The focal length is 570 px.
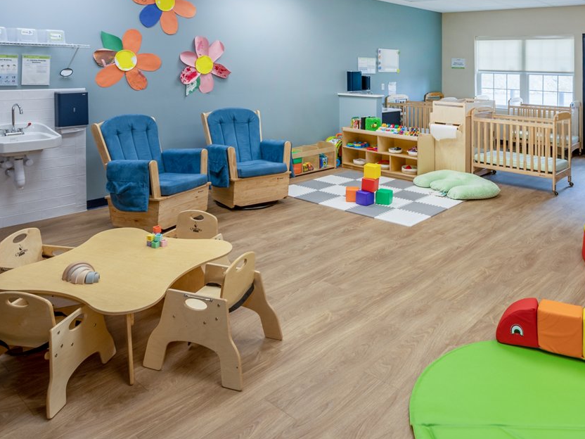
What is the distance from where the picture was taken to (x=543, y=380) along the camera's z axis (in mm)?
2355

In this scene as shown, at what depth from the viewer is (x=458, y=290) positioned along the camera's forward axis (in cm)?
343

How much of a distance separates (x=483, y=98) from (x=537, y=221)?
2735 mm

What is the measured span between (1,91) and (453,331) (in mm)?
4118

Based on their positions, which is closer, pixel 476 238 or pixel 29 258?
pixel 29 258

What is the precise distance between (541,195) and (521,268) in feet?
7.74

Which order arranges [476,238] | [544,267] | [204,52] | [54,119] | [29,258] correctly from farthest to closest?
[204,52] > [54,119] > [476,238] > [544,267] > [29,258]

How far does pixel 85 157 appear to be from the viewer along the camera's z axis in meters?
5.52

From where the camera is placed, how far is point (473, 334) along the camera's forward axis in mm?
2857

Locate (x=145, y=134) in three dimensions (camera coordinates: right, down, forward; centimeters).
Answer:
(-135, -79, 539)

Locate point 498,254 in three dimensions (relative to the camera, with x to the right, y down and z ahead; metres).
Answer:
(1.50, 0.26, 4.03)

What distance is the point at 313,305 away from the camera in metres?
3.30

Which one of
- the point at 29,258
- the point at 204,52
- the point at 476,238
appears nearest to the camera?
the point at 29,258

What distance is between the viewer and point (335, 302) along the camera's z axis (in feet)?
10.9

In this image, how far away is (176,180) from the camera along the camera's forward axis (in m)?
4.98

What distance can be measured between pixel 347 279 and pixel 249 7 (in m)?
4.07

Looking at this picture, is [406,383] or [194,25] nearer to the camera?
[406,383]

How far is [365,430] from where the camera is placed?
85.2 inches

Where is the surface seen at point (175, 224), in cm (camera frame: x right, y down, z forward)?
(-102, 4, 513)

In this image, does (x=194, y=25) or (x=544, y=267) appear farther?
(x=194, y=25)

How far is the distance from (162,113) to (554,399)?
4782 mm

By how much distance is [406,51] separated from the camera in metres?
8.88

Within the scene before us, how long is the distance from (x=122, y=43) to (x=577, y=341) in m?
4.77
